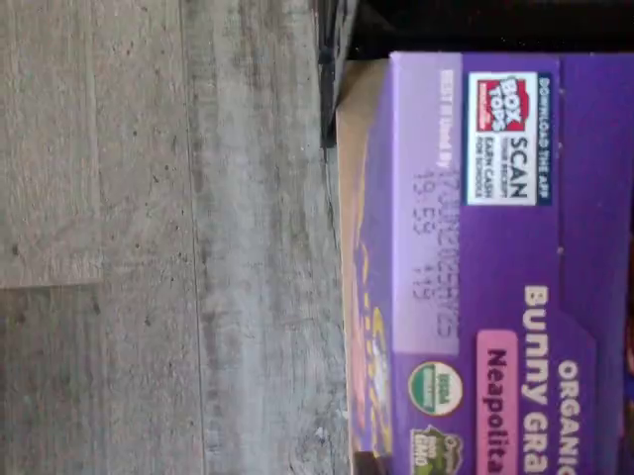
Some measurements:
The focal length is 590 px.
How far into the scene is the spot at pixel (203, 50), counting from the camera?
383 millimetres
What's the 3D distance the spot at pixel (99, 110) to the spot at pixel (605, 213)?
339 millimetres
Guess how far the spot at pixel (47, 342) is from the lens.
373 millimetres
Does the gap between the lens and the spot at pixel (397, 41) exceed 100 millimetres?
yes
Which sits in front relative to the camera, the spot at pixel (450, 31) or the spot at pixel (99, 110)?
the spot at pixel (450, 31)
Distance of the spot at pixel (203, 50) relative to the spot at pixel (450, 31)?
174 millimetres
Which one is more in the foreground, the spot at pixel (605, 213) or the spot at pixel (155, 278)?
the spot at pixel (605, 213)
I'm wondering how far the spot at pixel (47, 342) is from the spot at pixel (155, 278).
76 millimetres
